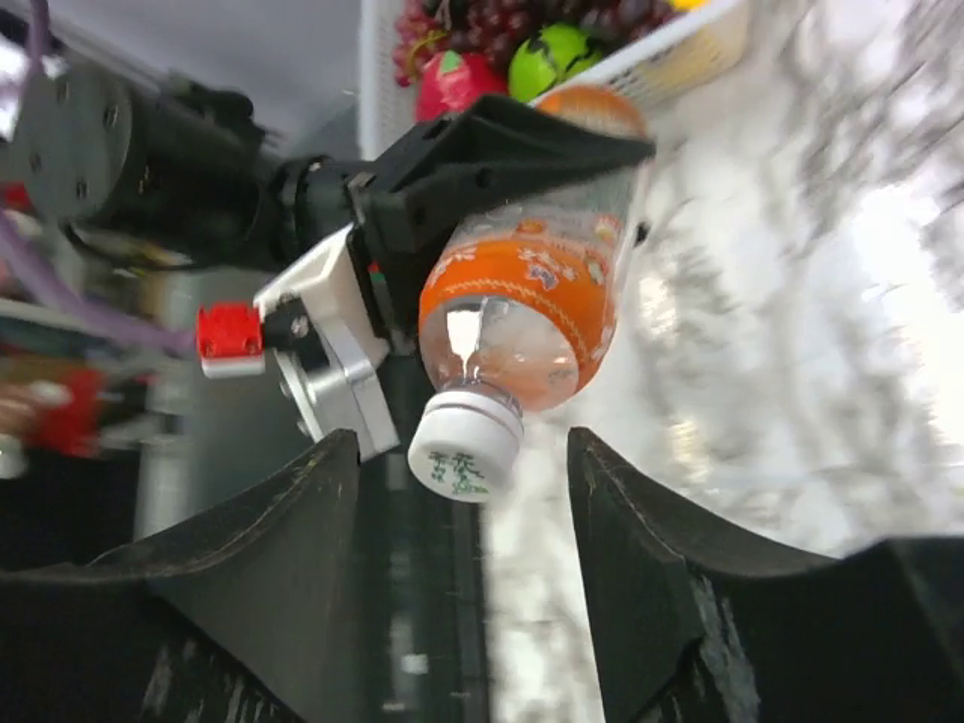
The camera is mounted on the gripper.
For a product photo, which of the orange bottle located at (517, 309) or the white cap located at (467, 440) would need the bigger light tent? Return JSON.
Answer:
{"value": "the orange bottle"}
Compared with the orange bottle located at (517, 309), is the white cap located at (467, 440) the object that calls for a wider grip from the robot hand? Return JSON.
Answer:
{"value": "no"}
